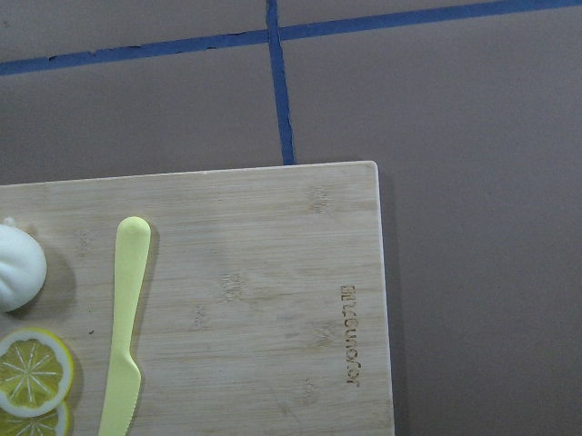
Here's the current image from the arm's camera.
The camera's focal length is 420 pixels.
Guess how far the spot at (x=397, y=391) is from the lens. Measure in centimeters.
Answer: It's about 30.7 cm away.
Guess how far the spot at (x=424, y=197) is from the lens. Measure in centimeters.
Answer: It's about 31.0 cm away.
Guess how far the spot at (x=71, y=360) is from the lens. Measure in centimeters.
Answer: It's about 29.2 cm away.
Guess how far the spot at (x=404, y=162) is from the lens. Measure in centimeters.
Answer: It's about 31.0 cm away.
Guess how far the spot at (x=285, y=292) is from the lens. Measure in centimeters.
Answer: It's about 29.4 cm away.
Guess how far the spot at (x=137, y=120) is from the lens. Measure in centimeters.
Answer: It's about 31.0 cm away.
